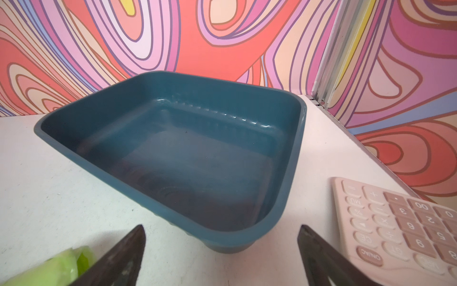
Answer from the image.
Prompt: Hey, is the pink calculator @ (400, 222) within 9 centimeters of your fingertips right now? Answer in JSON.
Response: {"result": false}

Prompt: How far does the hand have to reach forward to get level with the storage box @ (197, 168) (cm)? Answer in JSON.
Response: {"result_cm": 14.0}

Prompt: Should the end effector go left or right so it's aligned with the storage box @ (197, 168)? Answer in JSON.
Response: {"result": "left"}

